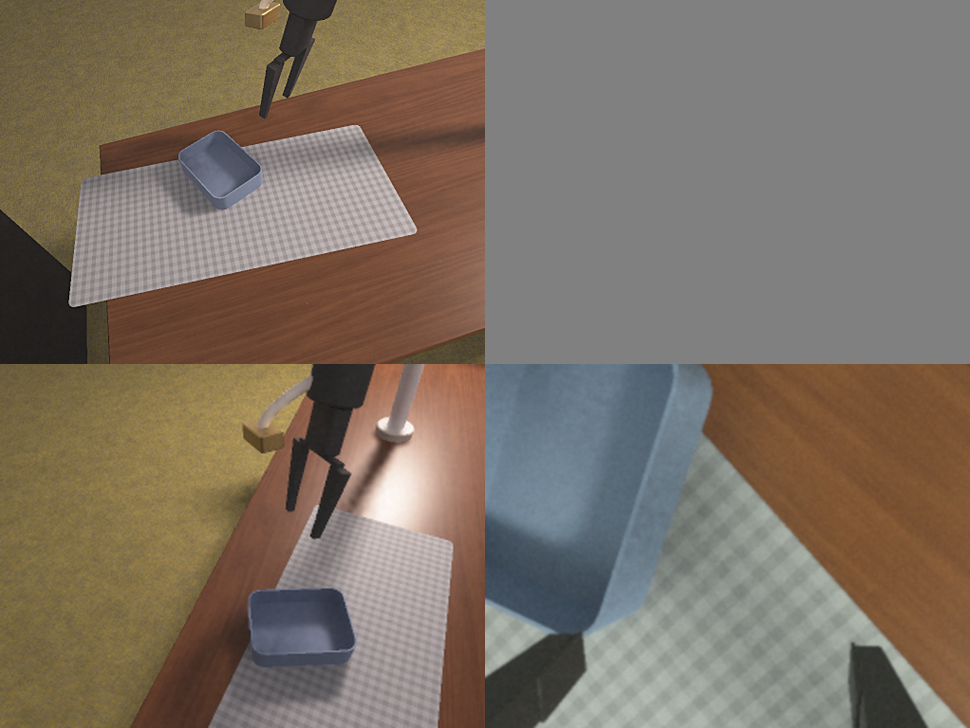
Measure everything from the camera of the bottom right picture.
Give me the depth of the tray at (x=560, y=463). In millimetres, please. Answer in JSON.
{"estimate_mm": 263}

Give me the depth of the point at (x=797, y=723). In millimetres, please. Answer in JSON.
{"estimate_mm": 238}

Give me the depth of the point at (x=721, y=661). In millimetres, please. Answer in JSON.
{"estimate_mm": 248}

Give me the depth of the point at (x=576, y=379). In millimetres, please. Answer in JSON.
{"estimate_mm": 253}

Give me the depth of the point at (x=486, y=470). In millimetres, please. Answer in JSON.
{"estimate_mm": 272}

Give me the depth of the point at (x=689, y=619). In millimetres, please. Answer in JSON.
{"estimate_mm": 252}

